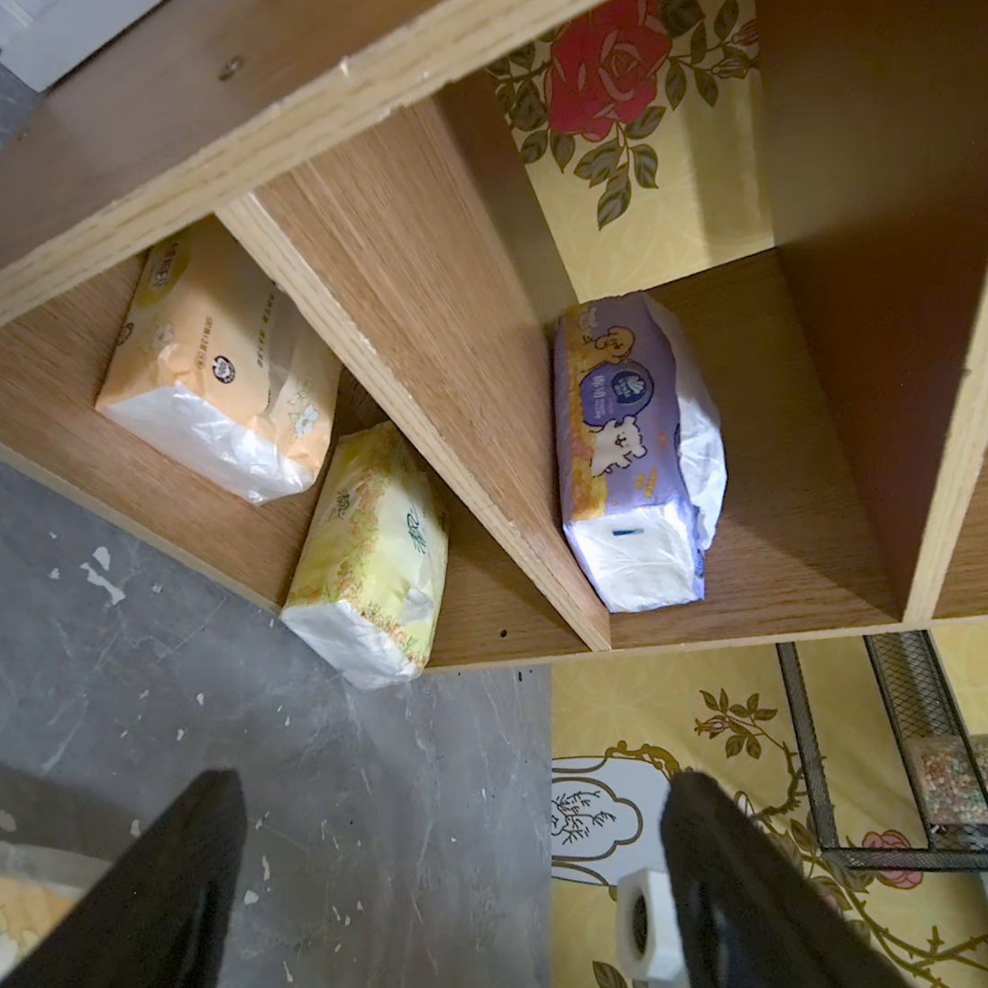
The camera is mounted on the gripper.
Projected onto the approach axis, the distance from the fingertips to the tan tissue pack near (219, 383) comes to 177 mm.
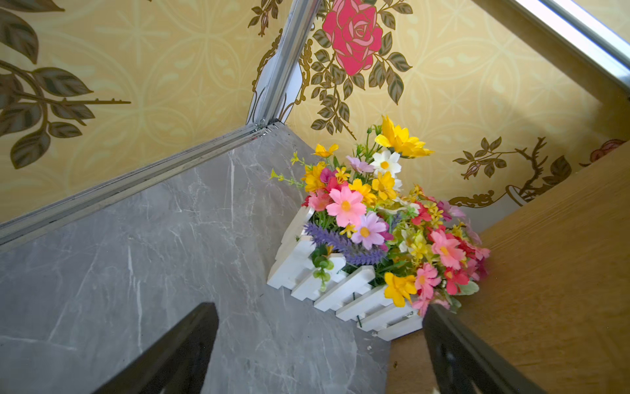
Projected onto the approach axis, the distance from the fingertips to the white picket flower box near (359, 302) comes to 126 mm.
